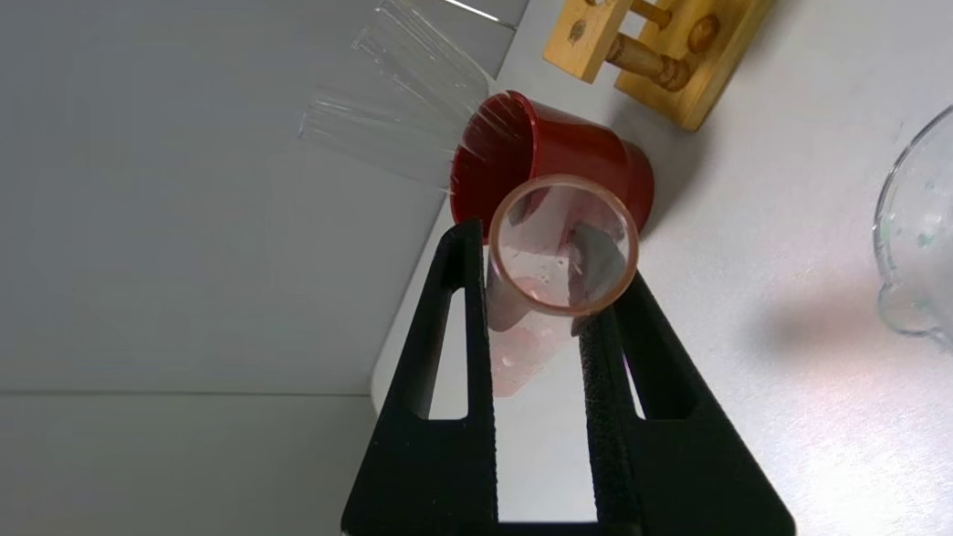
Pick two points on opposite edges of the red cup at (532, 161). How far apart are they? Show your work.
Real size ≈ 10.8 cm
Edge pixels: (453, 166), (644, 156)
Size in the image = √((644 - 453)² + (166 - 156)²) = 191 px
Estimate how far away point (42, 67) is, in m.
0.367
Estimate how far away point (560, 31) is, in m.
0.277
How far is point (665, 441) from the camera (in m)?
0.077
